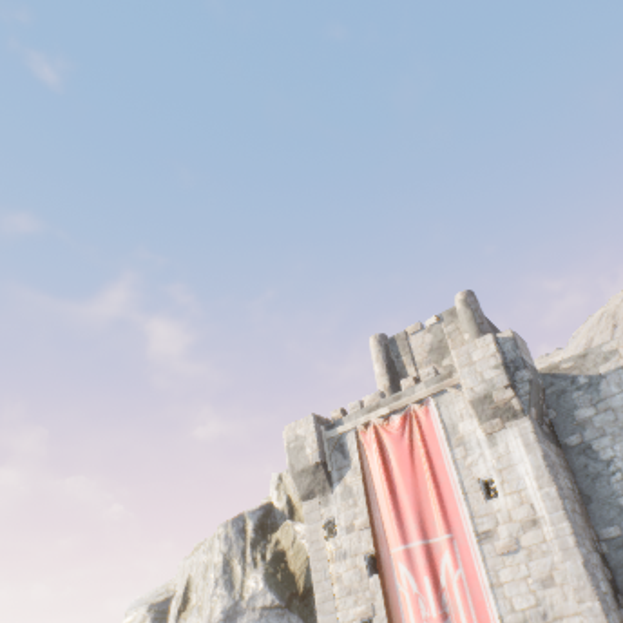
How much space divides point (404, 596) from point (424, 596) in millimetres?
721

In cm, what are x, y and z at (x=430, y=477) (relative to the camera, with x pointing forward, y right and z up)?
(1880, 387, -545)

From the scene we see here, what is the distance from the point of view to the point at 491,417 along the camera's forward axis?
18273 millimetres

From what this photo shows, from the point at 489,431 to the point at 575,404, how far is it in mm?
3869

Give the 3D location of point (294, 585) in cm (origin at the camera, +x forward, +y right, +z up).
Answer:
(2298, -66, -1091)

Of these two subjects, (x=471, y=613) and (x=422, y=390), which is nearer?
(x=471, y=613)

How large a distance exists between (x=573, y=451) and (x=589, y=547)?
3.53m

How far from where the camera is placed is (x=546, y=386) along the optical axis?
20.7 meters

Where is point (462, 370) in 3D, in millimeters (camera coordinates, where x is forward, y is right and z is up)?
(19124, 5025, -2011)

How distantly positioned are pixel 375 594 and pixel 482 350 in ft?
28.3

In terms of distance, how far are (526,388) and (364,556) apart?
25.5 ft

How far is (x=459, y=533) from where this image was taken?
1771cm

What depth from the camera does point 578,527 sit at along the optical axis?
16.7 m

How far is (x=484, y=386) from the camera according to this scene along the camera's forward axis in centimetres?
1846

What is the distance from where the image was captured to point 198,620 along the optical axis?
23.8 meters

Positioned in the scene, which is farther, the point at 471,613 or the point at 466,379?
the point at 466,379

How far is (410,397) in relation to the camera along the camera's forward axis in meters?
20.4

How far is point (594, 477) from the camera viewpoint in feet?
61.5

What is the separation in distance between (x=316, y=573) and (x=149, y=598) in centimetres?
1586

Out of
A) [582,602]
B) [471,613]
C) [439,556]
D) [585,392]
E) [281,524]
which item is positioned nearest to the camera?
[582,602]

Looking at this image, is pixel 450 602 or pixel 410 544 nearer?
pixel 450 602

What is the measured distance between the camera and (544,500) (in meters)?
16.6

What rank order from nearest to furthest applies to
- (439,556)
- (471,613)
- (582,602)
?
(582,602)
(471,613)
(439,556)
